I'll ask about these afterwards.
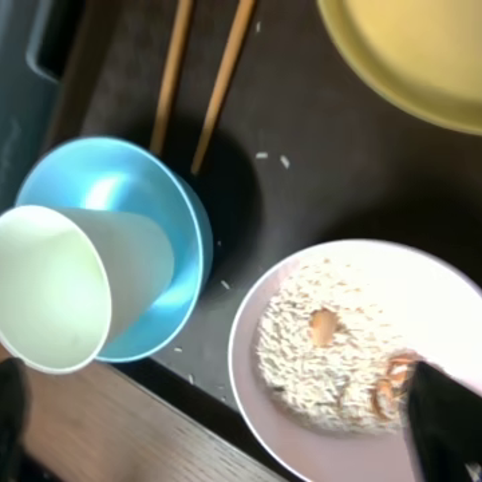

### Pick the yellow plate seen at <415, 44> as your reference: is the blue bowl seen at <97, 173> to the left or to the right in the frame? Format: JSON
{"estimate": "left"}

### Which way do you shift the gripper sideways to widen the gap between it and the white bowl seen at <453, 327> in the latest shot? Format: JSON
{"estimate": "left"}

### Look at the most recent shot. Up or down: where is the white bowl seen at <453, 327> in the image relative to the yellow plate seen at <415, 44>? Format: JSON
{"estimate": "down"}

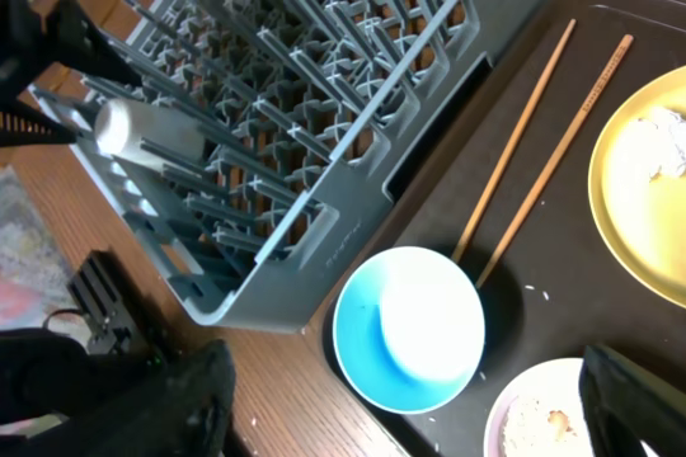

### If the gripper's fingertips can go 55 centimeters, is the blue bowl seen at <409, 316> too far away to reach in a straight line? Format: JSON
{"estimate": false}

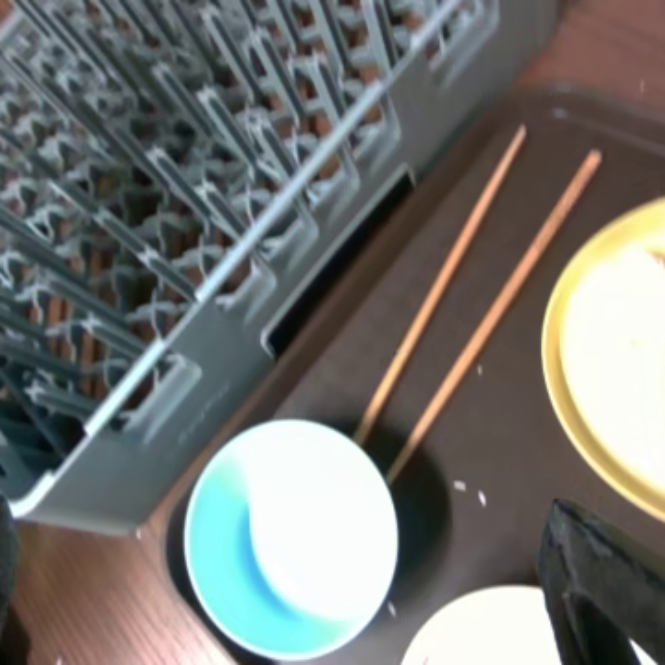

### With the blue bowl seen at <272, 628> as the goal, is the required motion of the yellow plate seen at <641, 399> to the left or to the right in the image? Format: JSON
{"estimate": "left"}

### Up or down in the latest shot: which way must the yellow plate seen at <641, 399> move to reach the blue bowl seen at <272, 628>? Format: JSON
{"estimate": "down"}

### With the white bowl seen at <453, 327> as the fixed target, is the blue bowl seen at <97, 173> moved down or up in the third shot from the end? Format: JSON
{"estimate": "down"}

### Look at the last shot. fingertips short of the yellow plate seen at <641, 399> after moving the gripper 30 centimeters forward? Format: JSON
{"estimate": false}

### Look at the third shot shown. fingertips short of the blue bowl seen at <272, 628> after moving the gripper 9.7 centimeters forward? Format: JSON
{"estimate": true}

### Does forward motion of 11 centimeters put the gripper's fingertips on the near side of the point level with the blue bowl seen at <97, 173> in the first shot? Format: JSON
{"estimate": true}

